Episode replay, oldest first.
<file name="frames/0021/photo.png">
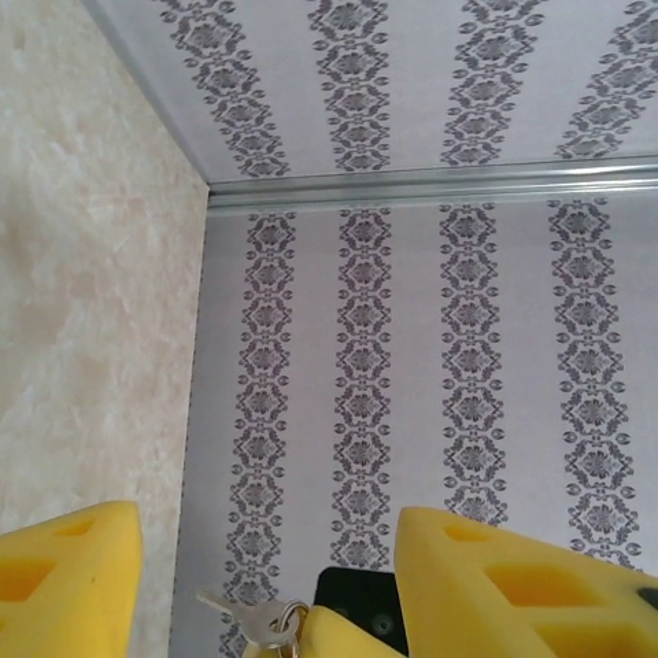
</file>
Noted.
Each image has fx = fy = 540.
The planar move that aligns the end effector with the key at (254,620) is 0 cm to the left and 5 cm down.
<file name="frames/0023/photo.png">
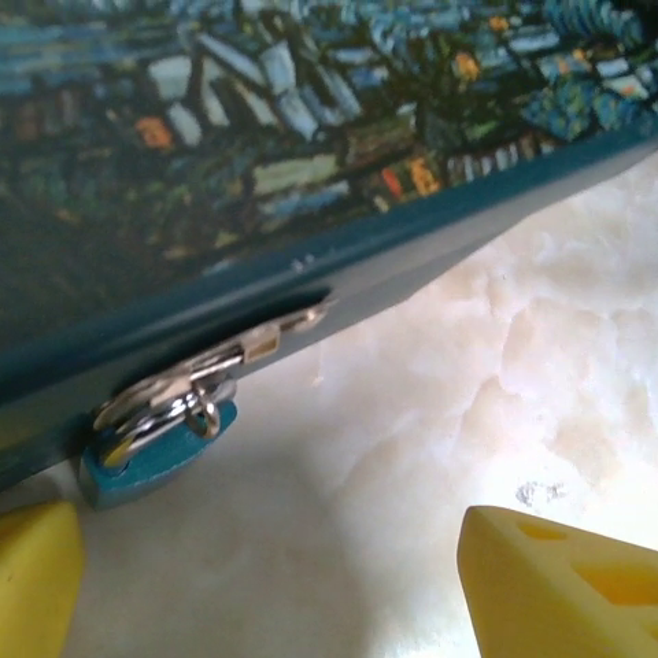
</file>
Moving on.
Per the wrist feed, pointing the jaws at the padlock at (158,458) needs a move up.
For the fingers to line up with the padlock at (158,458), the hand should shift 2 cm to the left.
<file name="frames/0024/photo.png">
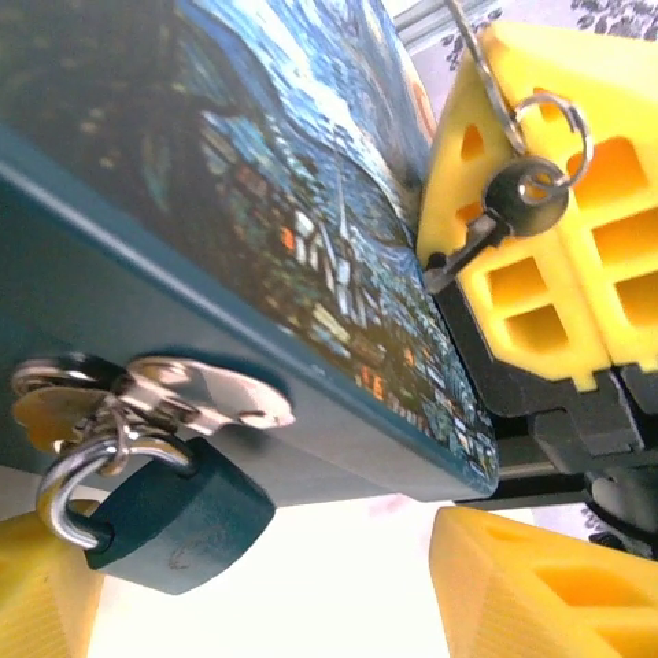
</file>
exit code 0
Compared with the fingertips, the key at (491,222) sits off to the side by 4 cm to the right.
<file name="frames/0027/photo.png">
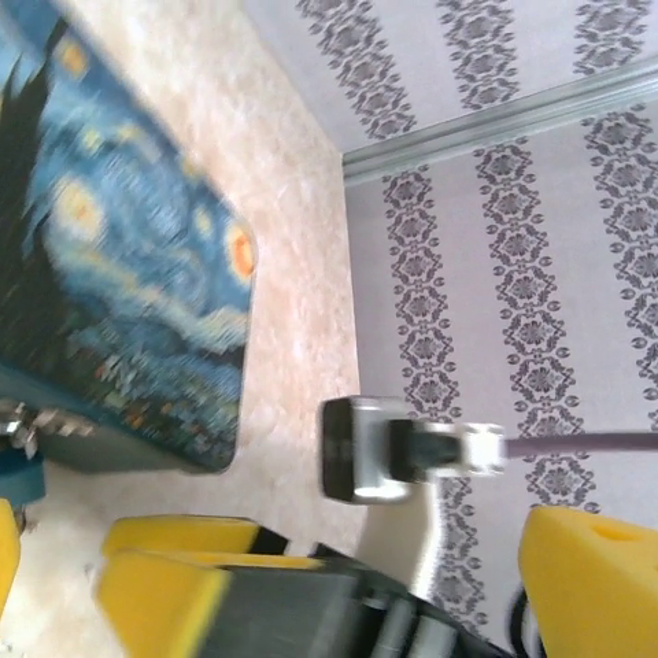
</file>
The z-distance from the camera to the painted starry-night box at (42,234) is 16 cm.
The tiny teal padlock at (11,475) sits 19 cm from the camera.
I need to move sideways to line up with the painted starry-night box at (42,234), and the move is 7 cm to the left.
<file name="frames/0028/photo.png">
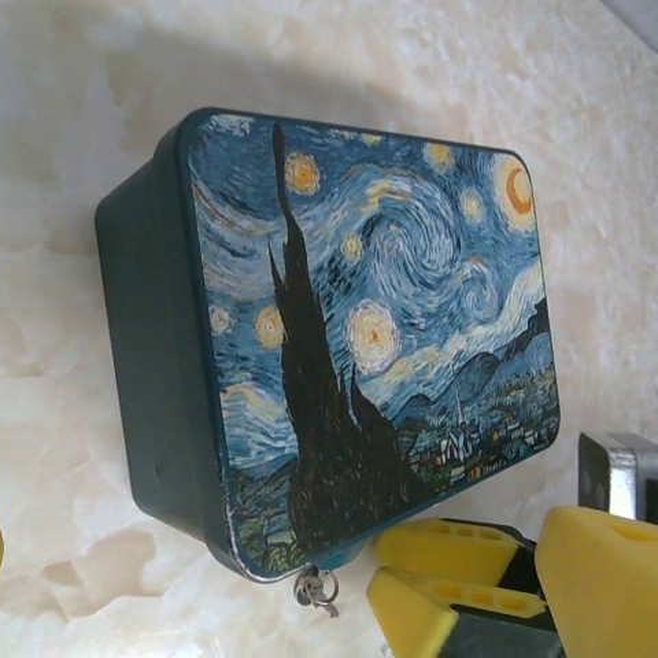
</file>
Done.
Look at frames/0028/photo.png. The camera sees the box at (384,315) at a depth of 17 cm.
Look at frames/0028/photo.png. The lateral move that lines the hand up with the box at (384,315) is 4 cm to the right.
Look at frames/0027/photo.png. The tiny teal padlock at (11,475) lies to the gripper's left.
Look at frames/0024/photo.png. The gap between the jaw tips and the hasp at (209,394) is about 4 cm.
